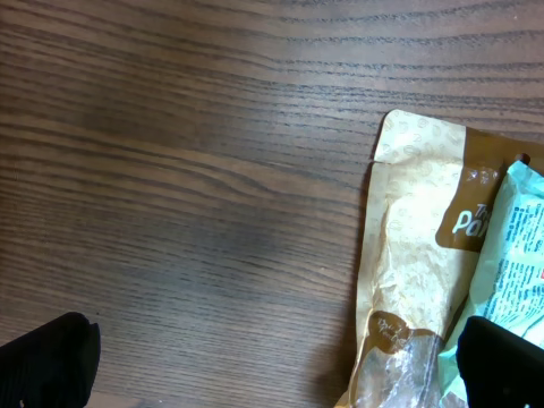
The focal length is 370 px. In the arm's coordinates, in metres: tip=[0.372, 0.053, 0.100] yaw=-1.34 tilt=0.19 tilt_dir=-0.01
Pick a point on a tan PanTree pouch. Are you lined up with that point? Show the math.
Tan PanTree pouch: at (442, 163)
Where the gripper would land: (257, 214)
Error right in the picture ≈ 0.094 m
Error up in the picture ≈ 0.029 m
Picture right, in the arm's axes = (cos(yaw), sin(yaw)) = (cos(-1.34), sin(-1.34)) = (0.229, -0.973)
Picture up, in the arm's axes = (-sin(yaw), cos(yaw)) = (0.973, 0.229)
Move = error right × picture right + error up × picture up = 0.094 × (0.229, -0.973) + 0.029 × (0.973, 0.229) = (0.050, -0.085) m
Goal = tip + move = (0.372, 0.053) + (0.050, -0.085) = (0.422, -0.032) m
Length of the move = √(0.050² + (-0.085)²) = 0.099 m
Lined up (within 0.02 m)? 0.099 ≥ 0.02, so no
